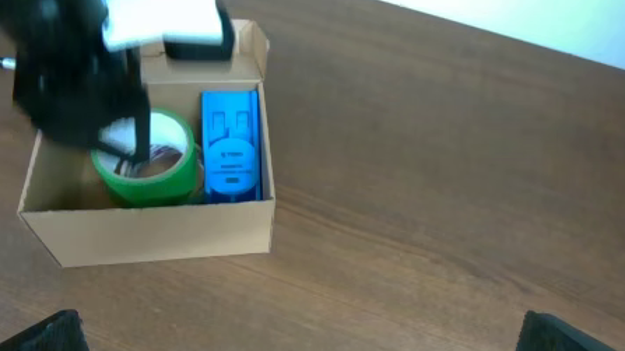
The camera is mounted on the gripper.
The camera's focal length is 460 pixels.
[request] Sliding the box at [91, 232] straight sideways out of the frame, which way is the shorter trip, left or right?
(A) left (B) right
[reply] A
[request] Measuring sideways from the green tape roll at [165, 189], which edge of the frame, right or left, could a ruler reach only in the longest distance?
(A) left (B) right
[reply] B
[request] If a vertical line through the gripper splits the frame and I delete the piece lacking the green tape roll at [165, 189], is it the left or right piece that gets deleted?
(A) right (B) left
[reply] A
[request] If you stood in front of the camera looking at it, would the box at [91, 232] be on your right?
(A) no (B) yes
[reply] B
